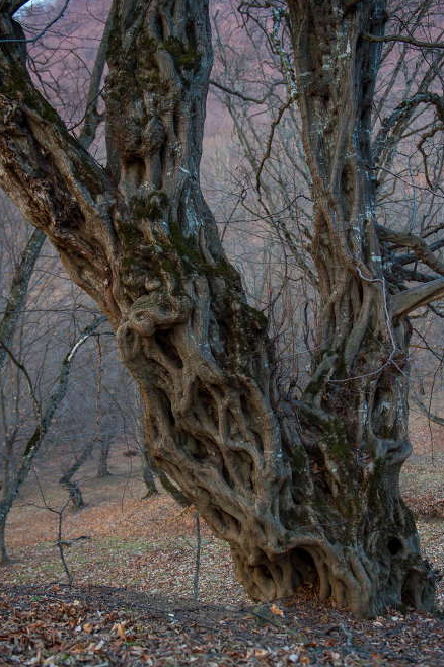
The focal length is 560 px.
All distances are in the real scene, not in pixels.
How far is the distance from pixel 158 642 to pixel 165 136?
10.9 ft

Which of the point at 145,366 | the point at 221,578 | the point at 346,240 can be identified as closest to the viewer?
the point at 145,366

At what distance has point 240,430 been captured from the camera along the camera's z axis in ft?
12.7

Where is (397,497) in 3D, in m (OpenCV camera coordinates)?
(1.39, 1.29, 4.32)

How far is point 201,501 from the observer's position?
3.95 m

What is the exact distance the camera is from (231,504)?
3.85 m

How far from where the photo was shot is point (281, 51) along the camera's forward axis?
709 cm

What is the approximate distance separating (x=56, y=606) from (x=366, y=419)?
257 centimetres

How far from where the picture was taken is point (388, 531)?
4.18 meters

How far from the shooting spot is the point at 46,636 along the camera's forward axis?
2852 millimetres

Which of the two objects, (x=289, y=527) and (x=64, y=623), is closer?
(x=64, y=623)

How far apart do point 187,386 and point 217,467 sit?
0.65 meters

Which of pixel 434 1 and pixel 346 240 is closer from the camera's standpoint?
pixel 346 240

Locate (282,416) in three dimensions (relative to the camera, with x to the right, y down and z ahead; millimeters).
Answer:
(445, 611, 4085)

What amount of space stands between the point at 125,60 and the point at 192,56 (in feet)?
1.66

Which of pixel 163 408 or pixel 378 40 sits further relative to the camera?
pixel 378 40

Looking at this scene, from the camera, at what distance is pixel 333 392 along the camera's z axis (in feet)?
14.6

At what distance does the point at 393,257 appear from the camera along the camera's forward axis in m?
5.02

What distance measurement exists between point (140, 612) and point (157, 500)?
42.5ft

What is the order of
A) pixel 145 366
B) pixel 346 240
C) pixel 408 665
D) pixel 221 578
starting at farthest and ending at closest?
pixel 221 578, pixel 346 240, pixel 145 366, pixel 408 665

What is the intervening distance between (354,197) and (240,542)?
2.92 metres

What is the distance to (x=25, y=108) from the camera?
149 inches

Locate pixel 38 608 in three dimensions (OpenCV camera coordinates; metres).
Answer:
(-1.12, 1.68, 3.33)
